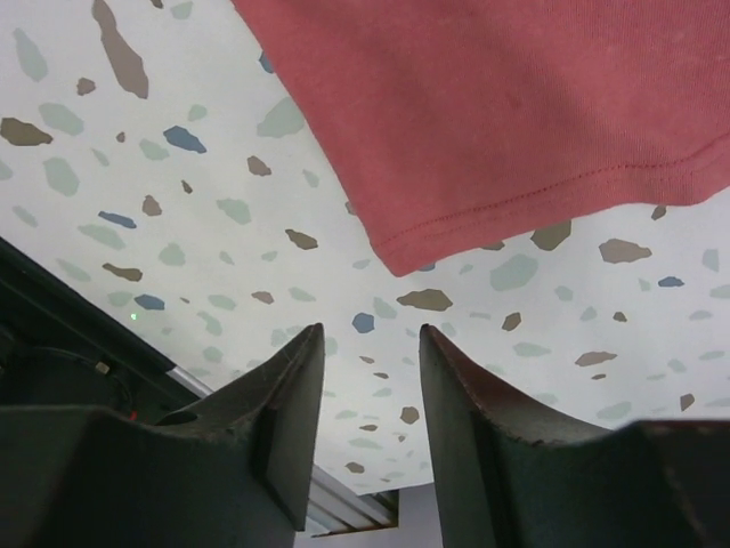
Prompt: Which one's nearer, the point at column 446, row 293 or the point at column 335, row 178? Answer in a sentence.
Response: That's the point at column 335, row 178.

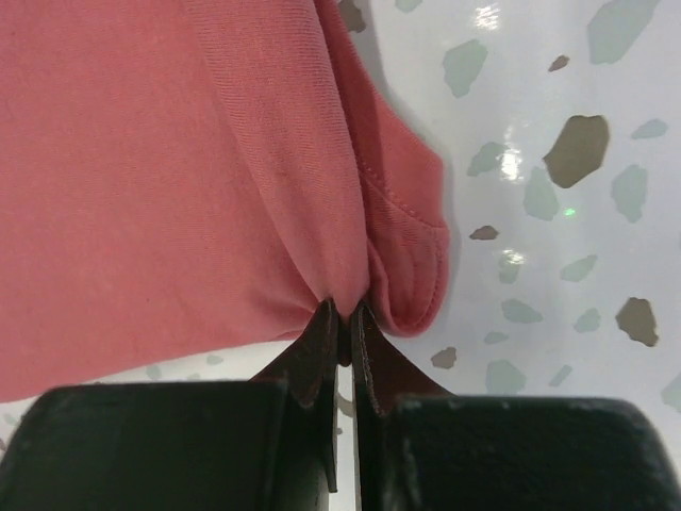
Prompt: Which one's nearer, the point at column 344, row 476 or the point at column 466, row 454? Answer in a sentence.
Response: That's the point at column 466, row 454.

